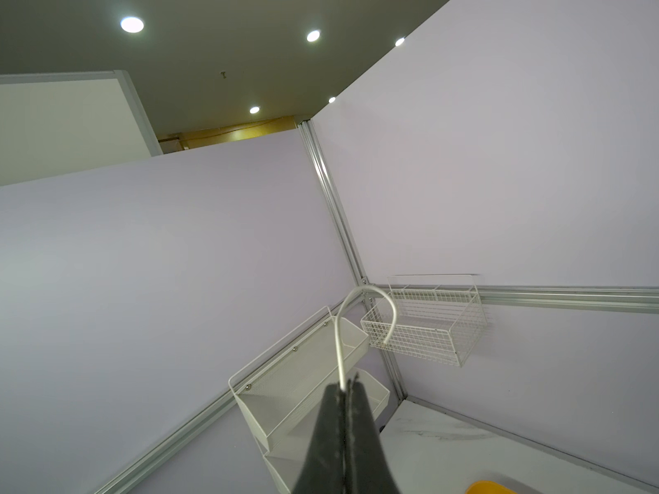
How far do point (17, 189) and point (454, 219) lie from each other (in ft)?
2.774

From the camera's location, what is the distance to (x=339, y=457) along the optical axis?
66 mm

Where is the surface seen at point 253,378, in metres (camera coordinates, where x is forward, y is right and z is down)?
(0.681, -0.179, 0.295)

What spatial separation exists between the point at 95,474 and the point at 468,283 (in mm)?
834

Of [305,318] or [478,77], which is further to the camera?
[305,318]

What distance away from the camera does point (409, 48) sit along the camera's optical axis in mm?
561

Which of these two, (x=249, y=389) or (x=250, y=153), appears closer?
(x=249, y=389)

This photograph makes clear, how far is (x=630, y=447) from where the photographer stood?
539mm

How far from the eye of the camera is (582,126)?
16.33 inches

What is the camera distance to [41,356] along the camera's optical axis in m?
0.507

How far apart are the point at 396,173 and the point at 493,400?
0.632 metres

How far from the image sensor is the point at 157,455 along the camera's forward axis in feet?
1.885

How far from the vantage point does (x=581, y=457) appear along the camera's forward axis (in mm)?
619

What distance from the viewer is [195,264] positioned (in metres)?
0.660

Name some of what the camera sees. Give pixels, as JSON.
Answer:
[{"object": "white cable", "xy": [339, 349]}]

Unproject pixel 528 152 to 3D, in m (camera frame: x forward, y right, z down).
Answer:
(0.479, 0.359, -0.159)

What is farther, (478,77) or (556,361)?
(556,361)

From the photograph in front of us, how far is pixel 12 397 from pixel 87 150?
51.8 cm
